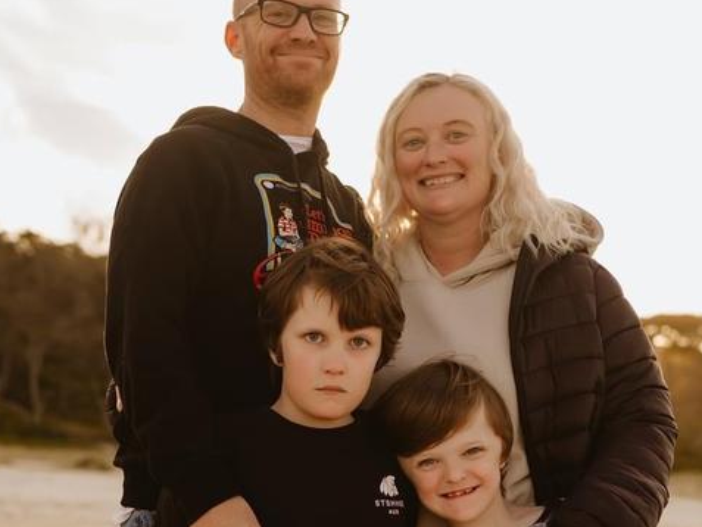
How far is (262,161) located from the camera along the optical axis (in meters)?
3.08

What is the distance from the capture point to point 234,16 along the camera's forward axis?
3329mm

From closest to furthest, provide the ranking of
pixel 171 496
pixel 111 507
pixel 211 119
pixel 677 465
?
pixel 171 496 < pixel 211 119 < pixel 111 507 < pixel 677 465

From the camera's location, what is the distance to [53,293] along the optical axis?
26.3m

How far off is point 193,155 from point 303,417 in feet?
2.58

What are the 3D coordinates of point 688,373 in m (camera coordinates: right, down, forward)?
(10.30, 3.35, 31.26)

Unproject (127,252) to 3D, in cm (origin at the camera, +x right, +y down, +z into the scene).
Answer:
(-56, -3, 261)

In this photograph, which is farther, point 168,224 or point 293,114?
point 293,114

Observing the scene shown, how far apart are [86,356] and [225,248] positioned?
25.4 meters

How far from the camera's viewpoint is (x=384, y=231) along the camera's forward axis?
3.29m

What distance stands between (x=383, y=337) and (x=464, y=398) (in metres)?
0.26

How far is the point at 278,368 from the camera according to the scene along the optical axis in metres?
2.80

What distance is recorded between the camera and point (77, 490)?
57.9 feet

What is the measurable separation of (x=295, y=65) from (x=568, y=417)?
133 centimetres

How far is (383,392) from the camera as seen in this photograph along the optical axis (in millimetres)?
2946

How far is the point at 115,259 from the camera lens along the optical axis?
8.67ft

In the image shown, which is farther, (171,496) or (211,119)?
(211,119)

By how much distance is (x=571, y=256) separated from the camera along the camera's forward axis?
2958 mm

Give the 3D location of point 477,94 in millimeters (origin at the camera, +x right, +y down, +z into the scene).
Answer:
(383, -509, 3142)

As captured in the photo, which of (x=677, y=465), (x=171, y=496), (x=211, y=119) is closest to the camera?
(x=171, y=496)

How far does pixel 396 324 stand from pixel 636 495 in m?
0.75

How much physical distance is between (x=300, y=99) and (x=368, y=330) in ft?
3.13

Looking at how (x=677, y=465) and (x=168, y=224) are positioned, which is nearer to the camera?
(x=168, y=224)
